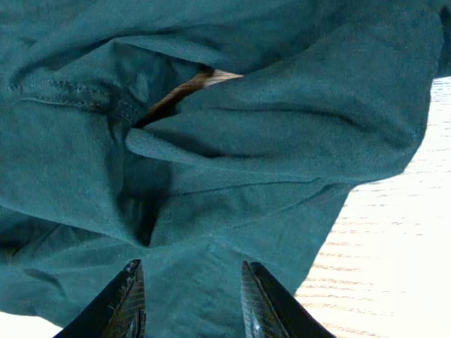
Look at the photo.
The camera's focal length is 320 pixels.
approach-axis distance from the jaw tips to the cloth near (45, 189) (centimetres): 9.1
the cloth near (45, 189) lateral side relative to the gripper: left
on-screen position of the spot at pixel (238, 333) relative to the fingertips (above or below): below
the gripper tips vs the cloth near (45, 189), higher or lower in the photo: lower
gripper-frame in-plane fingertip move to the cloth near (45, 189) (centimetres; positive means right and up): (-9.1, -2.4)
